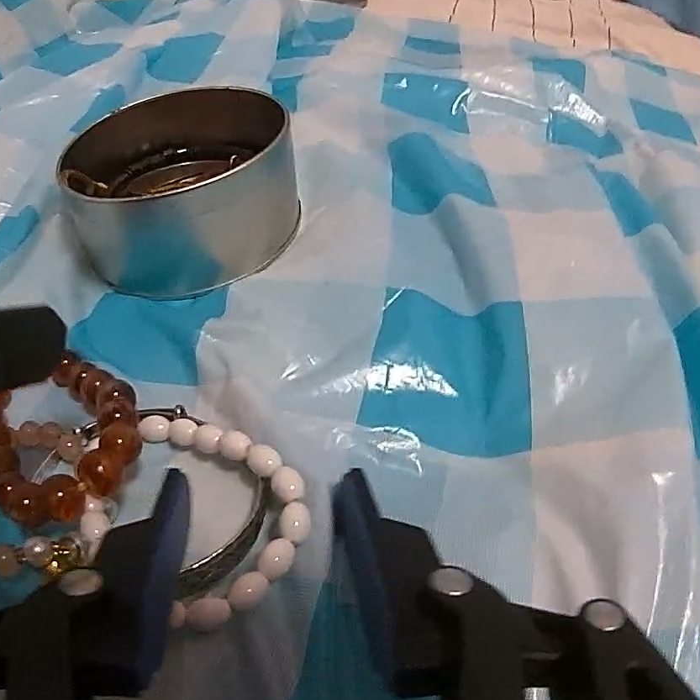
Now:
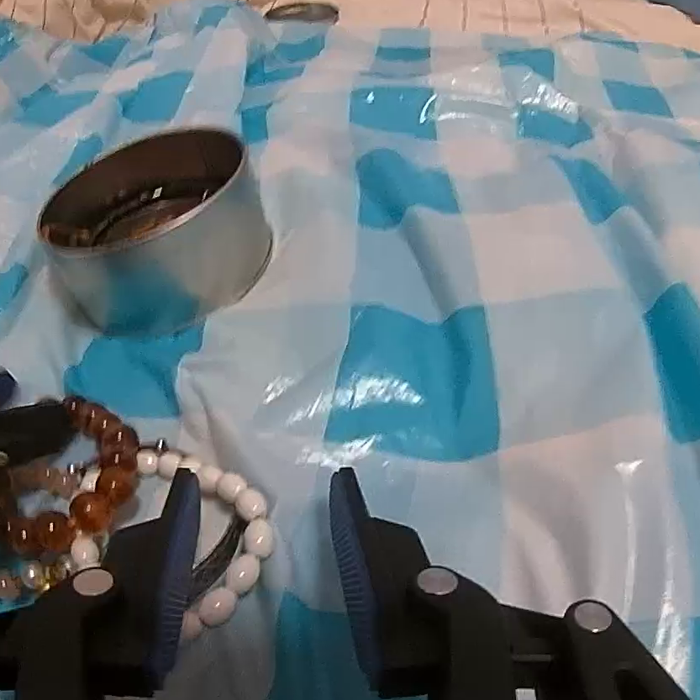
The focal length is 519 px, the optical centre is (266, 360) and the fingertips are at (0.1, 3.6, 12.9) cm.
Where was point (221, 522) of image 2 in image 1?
[249, 499]
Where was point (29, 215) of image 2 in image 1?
[45, 159]
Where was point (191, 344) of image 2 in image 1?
[213, 309]
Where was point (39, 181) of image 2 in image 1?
[56, 127]
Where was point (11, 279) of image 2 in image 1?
[20, 224]
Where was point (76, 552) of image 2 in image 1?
[86, 526]
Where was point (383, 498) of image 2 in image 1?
[413, 490]
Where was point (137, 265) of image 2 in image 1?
[157, 222]
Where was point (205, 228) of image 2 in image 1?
[233, 191]
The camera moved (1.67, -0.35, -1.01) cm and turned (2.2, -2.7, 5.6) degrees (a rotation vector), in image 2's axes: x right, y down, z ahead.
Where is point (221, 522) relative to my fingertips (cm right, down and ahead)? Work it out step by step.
Same point in image 1: (249, 499)
Lens distortion: small
Without the rotation = (249, 499) rotated by (-2.2, 2.7, -5.6) degrees = (288, 520)
Shift in x = 288 - 221 = 67 px
Pixels from centre = 288 - 266 = 22 px
Depth = (focal length × move right - pixels from centre × move ahead) / shift = (519 × 1.67 - 22 × (-1.01)) / 67 = (866.73 - (-22.22)) / 67 = 888.95 / 67 = 13.3 cm
Right of the camera ≈ -1.2 cm
Down from the camera ≈ 4.3 cm
Offset = (right, down, depth) - fingertips = (-1.2, 4.3, 13.3) - (0.1, 3.6, 12.9) = (-1.3, 0.7, 0.4) cm
Between the fingers? yes
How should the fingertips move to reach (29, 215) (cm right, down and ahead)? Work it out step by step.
Same point in image 1: (45, 159)
Lens distortion: too large to triangulate
Depth ≈ 26.4 cm
Right of the camera ≈ -13.4 cm
Down from the camera ≈ -8.2 cm
Offset = (right, down, depth) - fingertips = (-13.4, -8.2, 26.4) - (0.1, 3.6, 12.9) = (-13.5, -11.8, 13.5) cm
Between the fingers? no
